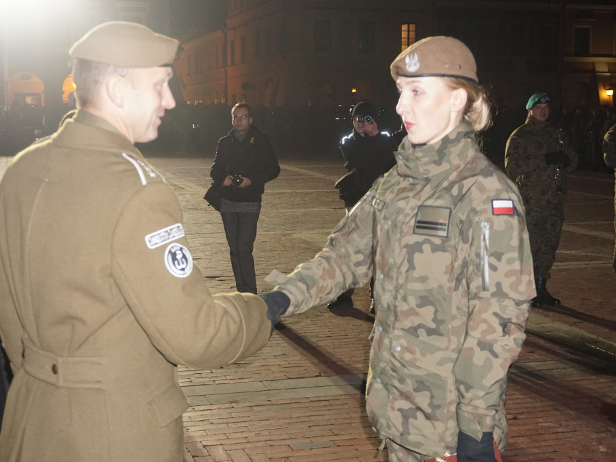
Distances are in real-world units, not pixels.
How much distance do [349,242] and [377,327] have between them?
375 millimetres

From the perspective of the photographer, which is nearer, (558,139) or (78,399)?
(78,399)

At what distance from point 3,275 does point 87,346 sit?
1.38ft

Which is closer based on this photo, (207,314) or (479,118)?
(207,314)

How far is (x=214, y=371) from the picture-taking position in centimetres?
624

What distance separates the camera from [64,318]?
7.16 ft

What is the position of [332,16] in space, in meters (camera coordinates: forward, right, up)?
(52.57, 1.59, 13.96)

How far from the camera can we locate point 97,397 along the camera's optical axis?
2.21 metres

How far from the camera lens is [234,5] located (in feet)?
210

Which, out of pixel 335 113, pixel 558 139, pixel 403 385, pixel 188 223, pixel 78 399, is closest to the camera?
pixel 78 399

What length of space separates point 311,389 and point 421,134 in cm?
342

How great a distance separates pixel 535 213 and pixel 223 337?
6.70m

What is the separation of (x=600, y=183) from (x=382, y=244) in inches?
800

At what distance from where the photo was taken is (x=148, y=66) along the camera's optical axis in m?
2.27

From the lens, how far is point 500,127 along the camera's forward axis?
1357 inches

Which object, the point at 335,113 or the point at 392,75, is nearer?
the point at 392,75

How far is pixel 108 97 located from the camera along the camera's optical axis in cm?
229

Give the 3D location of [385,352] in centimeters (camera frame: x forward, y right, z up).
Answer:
(276, 26, -42)

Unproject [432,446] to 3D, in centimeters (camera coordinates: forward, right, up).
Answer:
(266, 41, -71)

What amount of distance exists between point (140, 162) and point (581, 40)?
201 ft

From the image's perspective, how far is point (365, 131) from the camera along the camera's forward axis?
8348 mm

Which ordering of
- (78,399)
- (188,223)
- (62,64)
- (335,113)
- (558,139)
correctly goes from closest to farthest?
(78,399)
(558,139)
(188,223)
(335,113)
(62,64)

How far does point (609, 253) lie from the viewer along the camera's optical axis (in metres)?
11.4
